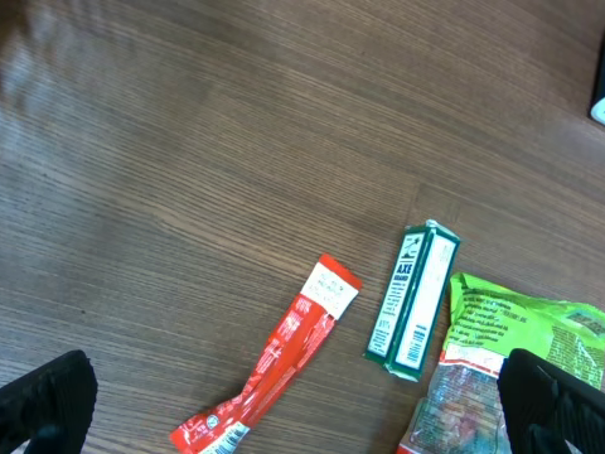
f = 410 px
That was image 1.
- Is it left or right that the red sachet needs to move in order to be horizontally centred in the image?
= right
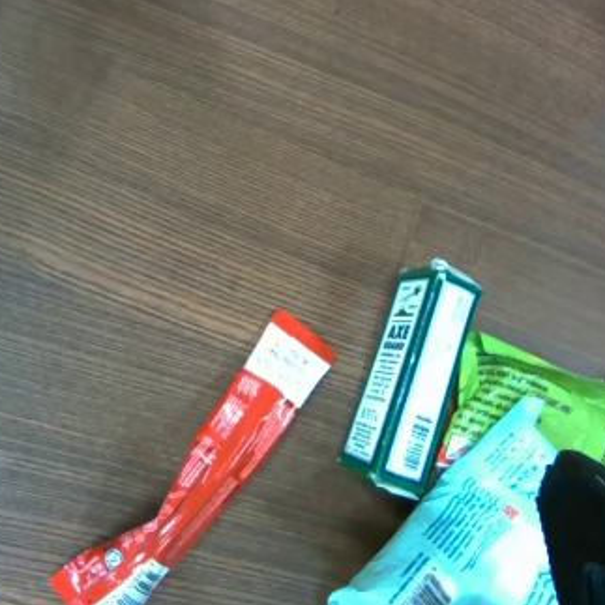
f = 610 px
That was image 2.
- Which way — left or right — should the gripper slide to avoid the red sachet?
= right
